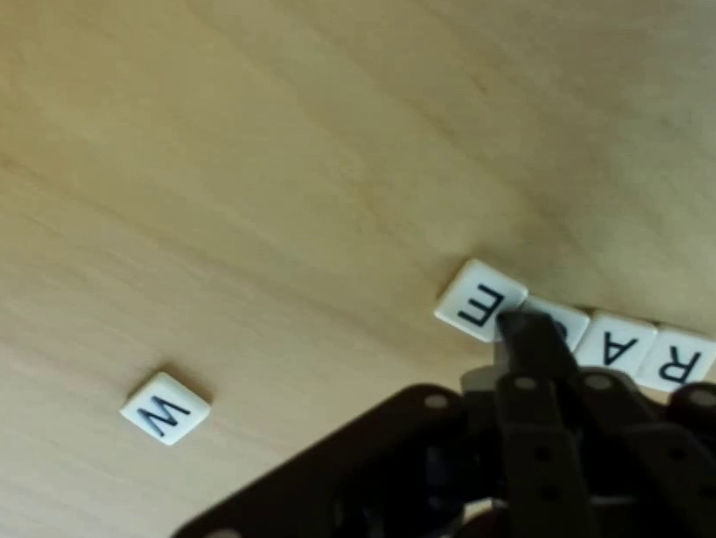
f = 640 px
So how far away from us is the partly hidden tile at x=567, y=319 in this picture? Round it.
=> From where the picture was taken, the partly hidden tile at x=567, y=319 is about 17 cm away.
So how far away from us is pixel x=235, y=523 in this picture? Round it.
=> From where the picture was taken, pixel x=235, y=523 is about 9 cm away.
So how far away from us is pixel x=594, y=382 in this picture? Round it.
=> From where the picture was taken, pixel x=594, y=382 is about 12 cm away.
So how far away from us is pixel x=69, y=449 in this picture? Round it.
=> From where the picture was taken, pixel x=69, y=449 is about 20 cm away.
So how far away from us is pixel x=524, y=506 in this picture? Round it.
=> From where the picture was taken, pixel x=524, y=506 is about 8 cm away.
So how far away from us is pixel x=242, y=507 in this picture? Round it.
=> From where the picture was taken, pixel x=242, y=507 is about 9 cm away.
